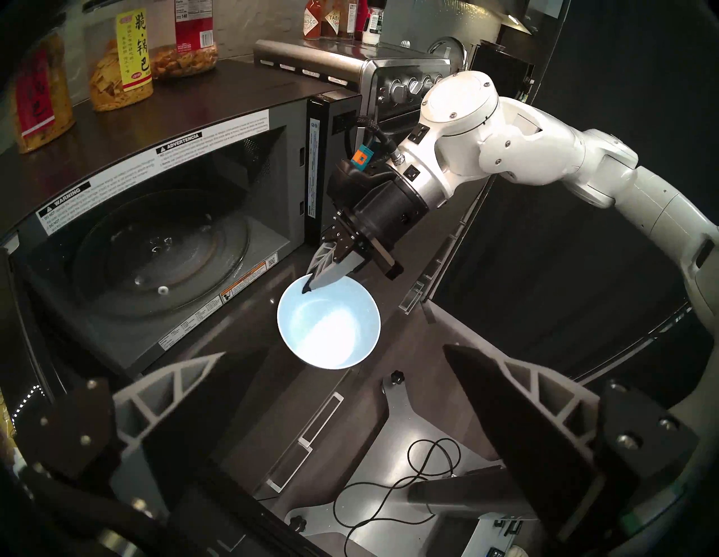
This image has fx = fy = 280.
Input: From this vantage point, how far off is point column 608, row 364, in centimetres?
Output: About 101 cm
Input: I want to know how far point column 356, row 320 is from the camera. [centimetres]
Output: About 34 cm
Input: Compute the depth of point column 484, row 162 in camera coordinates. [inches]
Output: About 11 in
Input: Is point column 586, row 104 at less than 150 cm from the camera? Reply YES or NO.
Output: YES
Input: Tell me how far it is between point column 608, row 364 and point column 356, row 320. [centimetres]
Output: About 133 cm
